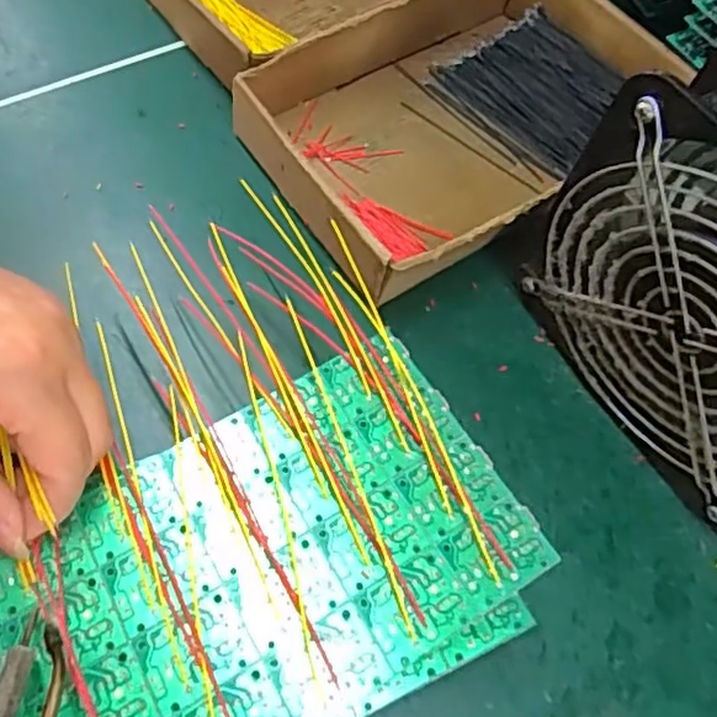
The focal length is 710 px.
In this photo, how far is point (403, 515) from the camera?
0.272 m

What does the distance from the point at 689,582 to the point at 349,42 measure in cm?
31.9

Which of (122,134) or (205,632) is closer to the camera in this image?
(205,632)

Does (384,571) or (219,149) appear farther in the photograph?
(219,149)

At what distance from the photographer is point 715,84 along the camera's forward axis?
0.282 metres

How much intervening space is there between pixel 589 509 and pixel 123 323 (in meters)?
0.233

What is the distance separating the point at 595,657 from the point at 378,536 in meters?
0.113

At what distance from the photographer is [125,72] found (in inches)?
16.50

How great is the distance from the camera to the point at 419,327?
14.58 inches

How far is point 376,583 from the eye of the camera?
26.2 centimetres

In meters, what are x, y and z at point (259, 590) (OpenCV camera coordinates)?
(-0.036, 0.078, 0.255)

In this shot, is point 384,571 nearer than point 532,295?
Yes

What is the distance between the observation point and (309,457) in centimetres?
27.6

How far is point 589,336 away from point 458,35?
241 mm

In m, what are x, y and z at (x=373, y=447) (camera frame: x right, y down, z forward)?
(0.004, 0.032, 0.281)

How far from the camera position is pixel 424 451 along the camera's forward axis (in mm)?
283

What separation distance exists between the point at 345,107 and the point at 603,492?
0.829 ft

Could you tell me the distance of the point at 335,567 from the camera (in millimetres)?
262

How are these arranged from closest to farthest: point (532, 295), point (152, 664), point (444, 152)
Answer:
point (152, 664) < point (532, 295) < point (444, 152)

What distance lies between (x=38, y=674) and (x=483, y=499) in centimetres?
16.3

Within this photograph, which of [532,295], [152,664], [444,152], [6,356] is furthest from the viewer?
[444,152]

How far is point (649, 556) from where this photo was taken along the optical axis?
34.1 cm

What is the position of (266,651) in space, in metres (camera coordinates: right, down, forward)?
(-0.032, 0.095, 0.248)
